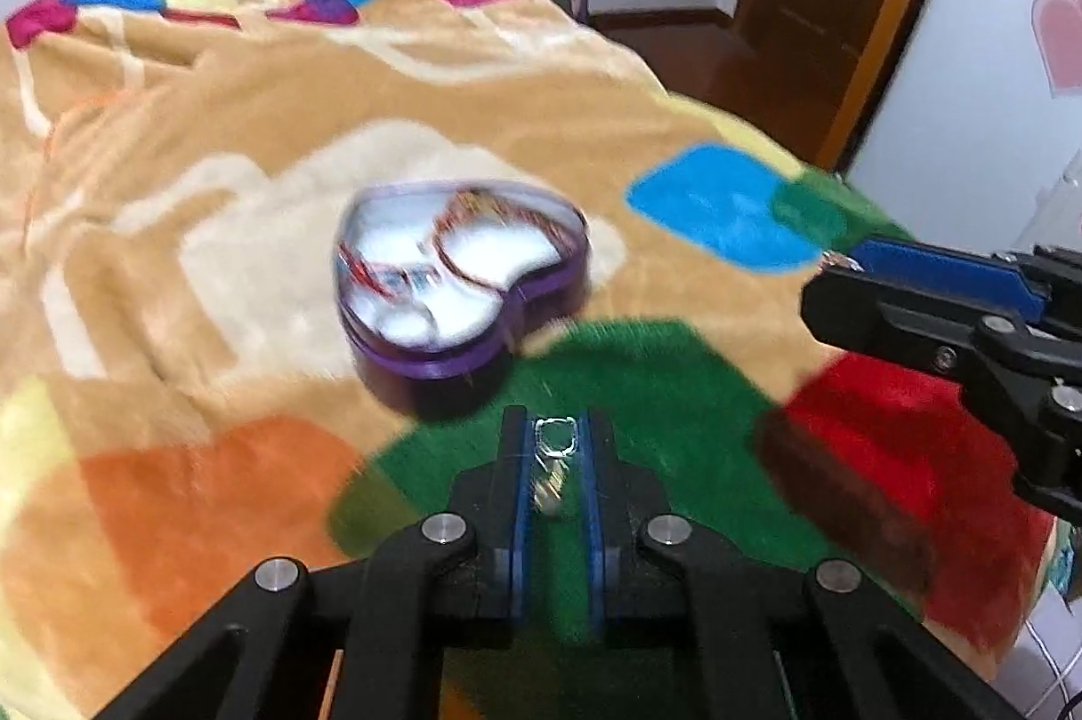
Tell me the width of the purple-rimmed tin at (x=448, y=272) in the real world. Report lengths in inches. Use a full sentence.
The width of the purple-rimmed tin at (x=448, y=272) is 3.6 in.

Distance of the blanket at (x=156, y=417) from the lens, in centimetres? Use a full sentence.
The range from the camera to the blanket at (x=156, y=417) is 14.5 cm.

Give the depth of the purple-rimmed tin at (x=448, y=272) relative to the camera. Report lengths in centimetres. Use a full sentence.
From the lens, the purple-rimmed tin at (x=448, y=272) is about 20.2 cm away.

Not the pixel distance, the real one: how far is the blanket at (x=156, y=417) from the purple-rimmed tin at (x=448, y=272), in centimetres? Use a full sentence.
The Euclidean distance from the blanket at (x=156, y=417) to the purple-rimmed tin at (x=448, y=272) measures 12.2 cm.

